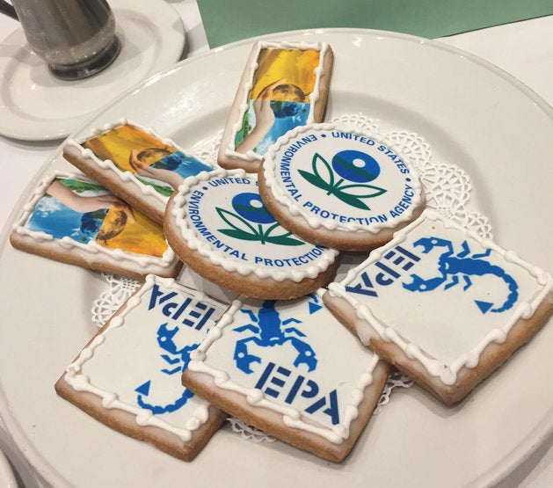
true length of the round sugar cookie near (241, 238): 3.0 inches
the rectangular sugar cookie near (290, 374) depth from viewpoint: 12.2 inches
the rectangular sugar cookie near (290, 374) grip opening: 2.9 inches
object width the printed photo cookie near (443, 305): 2.8 inches
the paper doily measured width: 7.4 inches
